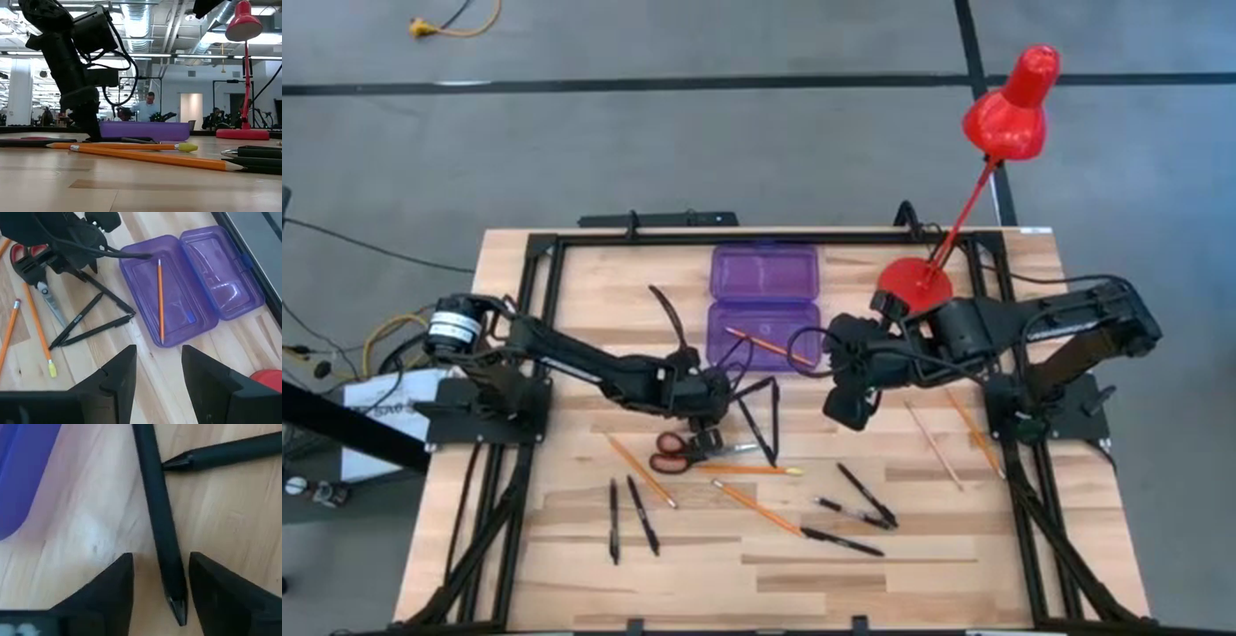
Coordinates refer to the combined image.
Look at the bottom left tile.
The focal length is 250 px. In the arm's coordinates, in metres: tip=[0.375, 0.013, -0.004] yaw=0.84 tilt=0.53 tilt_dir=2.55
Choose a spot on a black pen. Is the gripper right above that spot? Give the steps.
Black pen: pixel (155, 495)
Where the gripper would land: (164, 564)
Offset right in the picture ≈ -0.003 m
Offset up in the picture ≈ 0.029 m
Picture right, in the arm's axes = (cos(yaw), sin(yaw)) = (cos(0.84), sin(0.84)) = (0.667, 0.745)
Picture up, in the arm's axes = (-sin(yaw), cos(yaw)) = (-0.745, 0.667)
Move = offset right × picture right + offset up × picture up = -0.003 × (0.667, 0.745) + 0.029 × (-0.745, 0.667) = (-0.024, 0.017) m
New position = tip + move = (0.375, 0.013) + (-0.024, 0.017) = (0.351, 0.030) m
Distance to move = √((-0.024)² + 0.017²) = 0.029 m
Lined up (within 0.02 m)? 0.029 ≥ 0.02, so no
